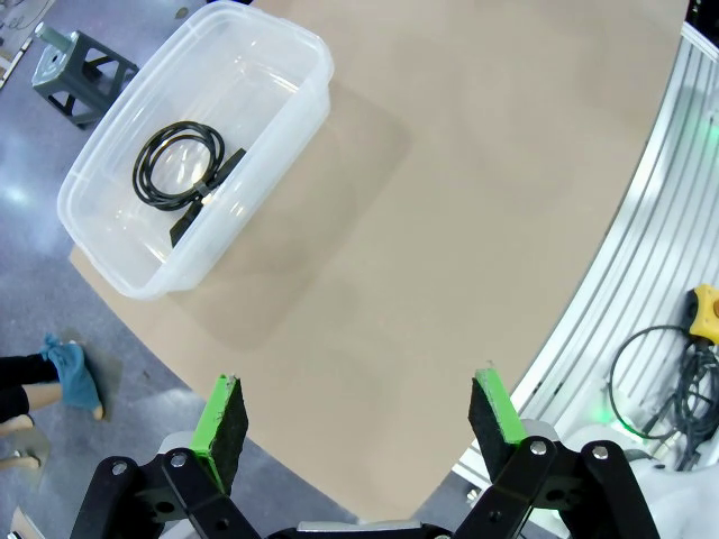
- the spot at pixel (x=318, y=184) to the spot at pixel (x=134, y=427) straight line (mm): 1478
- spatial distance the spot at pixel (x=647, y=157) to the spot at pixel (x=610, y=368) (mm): 368
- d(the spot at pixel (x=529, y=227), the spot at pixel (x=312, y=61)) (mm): 304
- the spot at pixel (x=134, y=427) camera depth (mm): 1420
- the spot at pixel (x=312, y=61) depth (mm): 399
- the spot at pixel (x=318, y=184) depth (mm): 470
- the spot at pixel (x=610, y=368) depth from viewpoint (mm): 535
